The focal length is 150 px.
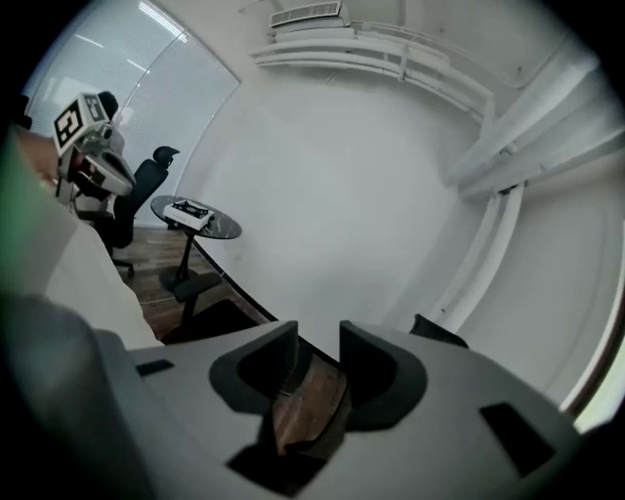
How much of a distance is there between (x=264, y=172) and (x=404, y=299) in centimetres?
186.3

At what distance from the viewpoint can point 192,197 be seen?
1.75 metres

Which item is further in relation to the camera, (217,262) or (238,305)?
(217,262)

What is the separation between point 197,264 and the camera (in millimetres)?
1520

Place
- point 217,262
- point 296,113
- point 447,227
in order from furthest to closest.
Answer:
point 217,262
point 296,113
point 447,227

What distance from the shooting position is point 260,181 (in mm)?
1466

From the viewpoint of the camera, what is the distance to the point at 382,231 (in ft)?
3.83

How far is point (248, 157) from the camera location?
1.51 m

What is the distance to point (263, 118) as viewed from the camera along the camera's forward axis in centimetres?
145.5

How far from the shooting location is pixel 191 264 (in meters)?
1.46

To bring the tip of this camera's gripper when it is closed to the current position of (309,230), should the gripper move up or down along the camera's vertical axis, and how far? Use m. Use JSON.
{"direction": "up", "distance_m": 0.202}

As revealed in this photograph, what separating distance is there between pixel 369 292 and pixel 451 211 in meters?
1.02

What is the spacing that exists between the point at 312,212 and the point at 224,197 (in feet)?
3.87

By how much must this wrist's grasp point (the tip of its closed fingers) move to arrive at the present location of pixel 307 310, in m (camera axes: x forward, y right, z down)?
(1.263, -0.080, 0.560)

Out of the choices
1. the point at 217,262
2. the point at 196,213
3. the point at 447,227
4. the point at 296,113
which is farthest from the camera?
the point at 217,262

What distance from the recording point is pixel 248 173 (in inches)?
59.39

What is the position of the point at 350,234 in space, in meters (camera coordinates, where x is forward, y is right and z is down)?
(1.241, 0.291, -0.106)

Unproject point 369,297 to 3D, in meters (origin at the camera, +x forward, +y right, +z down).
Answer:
(1.209, 0.467, 0.438)

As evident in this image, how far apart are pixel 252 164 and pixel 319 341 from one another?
2064 millimetres

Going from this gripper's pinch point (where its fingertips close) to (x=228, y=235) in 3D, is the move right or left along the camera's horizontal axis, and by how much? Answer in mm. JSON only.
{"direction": "left", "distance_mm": 656}

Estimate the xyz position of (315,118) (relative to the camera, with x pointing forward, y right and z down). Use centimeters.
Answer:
(128.7, -0.2, -138.0)

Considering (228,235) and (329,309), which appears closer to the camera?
(228,235)

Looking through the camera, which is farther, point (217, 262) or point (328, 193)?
point (217, 262)

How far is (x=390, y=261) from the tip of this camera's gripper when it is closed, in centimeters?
122.5

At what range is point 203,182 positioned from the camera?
5.644 ft

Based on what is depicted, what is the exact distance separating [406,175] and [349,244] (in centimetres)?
80.1

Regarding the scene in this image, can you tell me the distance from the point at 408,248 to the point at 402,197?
43.1cm
